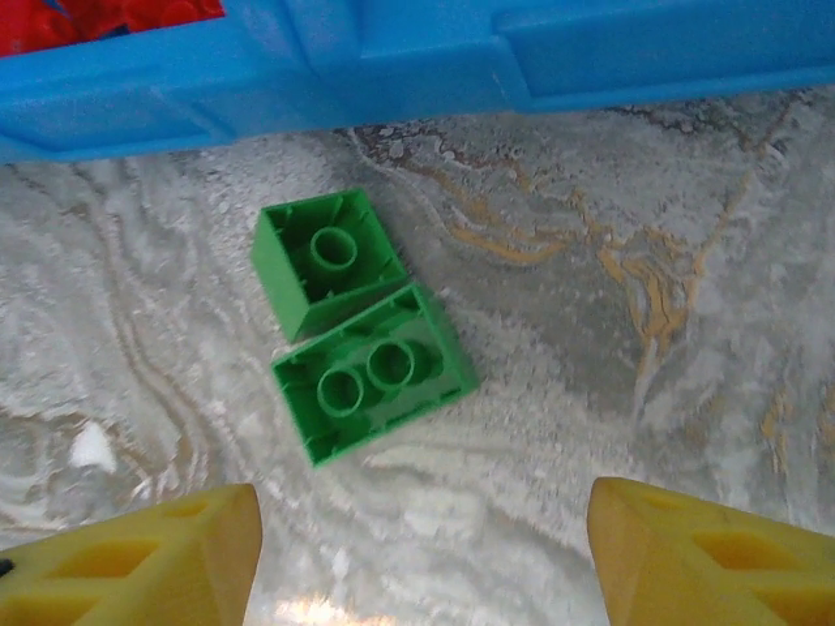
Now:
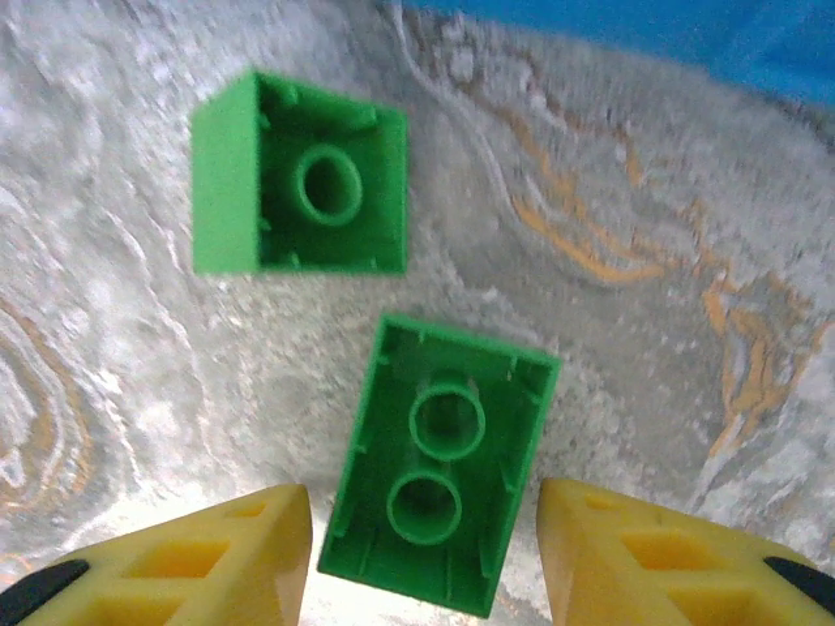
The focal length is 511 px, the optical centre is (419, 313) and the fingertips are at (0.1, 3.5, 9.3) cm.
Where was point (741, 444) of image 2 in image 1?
[661, 361]
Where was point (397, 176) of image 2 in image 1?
[375, 227]
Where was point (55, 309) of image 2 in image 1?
[183, 366]
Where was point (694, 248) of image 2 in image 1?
[582, 223]
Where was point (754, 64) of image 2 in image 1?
[533, 99]
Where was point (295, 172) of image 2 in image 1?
[310, 248]
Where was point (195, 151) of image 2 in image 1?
[247, 247]
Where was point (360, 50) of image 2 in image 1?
[333, 159]
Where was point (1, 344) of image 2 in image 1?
[157, 395]
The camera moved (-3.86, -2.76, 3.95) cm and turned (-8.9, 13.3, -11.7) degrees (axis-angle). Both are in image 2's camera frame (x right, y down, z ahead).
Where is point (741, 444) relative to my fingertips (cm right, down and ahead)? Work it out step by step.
In image 1: (661, 361)
Lens distortion: small
With the camera's turn undone = (661, 361) rotated by (8.9, -13.3, 11.7) degrees = (522, 314)
Shift in x = 522 - 741 = -219 px
Pixels from centre = 522 - 419 = 103 px
Depth = (focal length * move right - pixels from centre * move ahead) / shift = (511 * (-3.86) - 103 * 3.95) / (-219) = (-1972.46 - 406.85) / (-219) = -2379.31 / (-219) = 10.9 cm
Right of the camera = (x - centre x) * depth / focal length = (741 - 419) * 10.9 / 511 = 6.9 cm
Down from the camera = (y - centre y) * depth / focal length = (444 - 313) * 10.9 / 511 = 2.8 cm
From the fingertips = (right, down, depth) - fingertips = (6.9, 2.8, 10.9) - (0.1, 3.5, 9.3) = (6.8, -0.7, 1.6) cm
Would closing now pinch that exact spot? no
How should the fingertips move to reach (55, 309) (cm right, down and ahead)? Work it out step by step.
In image 1: (183, 366)
Lens distortion: small
With the camera's turn undone = (183, 366) rotated by (8.9, -13.3, 11.7) degrees = (19, 218)
Shift in y = 218 - 309 = -91 px
Pixels from centre = 218 - 313 = -95 px
Depth = (focal length * move down - pixels from centre * move ahead) / shift = (511 * (-2.76) - (-95) * 3.95) / (-91) = (-1410.36 - (-375.25)) / (-91) = -1035.11 / (-91) = 11.4 cm
Right of the camera = (x - centre x) * depth / focal length = (55 - 419) * 11.4 / 511 = -8.1 cm
Down from the camera = (y - centre y) * depth / focal length = (309 - 313) * 11.4 / 511 = -0.1 cm
From the fingertips = (right, down, depth) - fingertips = (-8.1, -0.1, 11.4) - (0.1, 3.5, 9.3) = (-8.2, -3.6, 2.1) cm
Would closing now pinch that exact spot? no
